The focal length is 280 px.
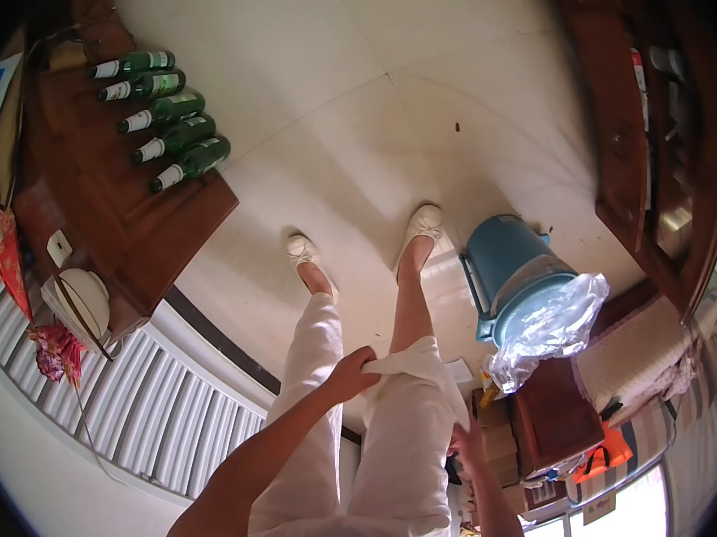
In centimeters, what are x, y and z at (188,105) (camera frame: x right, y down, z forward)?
(-39.8, -38.0, 46.6)

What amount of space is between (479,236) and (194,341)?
1.04 metres

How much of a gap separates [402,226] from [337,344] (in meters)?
0.36

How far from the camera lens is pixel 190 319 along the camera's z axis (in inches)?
35.98

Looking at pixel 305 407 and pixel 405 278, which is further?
pixel 405 278

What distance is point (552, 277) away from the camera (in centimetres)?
45.8

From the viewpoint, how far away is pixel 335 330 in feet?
2.39

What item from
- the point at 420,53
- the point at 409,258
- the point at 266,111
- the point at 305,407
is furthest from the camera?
the point at 409,258

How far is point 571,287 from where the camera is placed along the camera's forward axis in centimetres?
39.6

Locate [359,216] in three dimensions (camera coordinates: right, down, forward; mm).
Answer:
(4, -135, 713)

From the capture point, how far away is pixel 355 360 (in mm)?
456

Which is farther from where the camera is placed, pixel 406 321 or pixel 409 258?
pixel 409 258

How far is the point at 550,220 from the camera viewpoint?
0.69 m

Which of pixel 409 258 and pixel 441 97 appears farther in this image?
pixel 409 258

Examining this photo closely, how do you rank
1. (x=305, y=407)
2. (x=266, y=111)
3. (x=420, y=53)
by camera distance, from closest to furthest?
(x=305, y=407)
(x=420, y=53)
(x=266, y=111)

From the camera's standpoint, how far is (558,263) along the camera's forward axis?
477mm

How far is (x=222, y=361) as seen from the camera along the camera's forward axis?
3.128 feet

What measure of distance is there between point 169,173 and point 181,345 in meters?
0.66

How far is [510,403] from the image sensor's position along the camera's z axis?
1.15 m

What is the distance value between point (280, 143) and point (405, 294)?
48.1 centimetres

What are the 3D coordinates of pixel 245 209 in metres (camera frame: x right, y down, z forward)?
(-0.318, -0.165, 0.716)

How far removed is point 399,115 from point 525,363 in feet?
2.31

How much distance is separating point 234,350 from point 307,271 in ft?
1.95
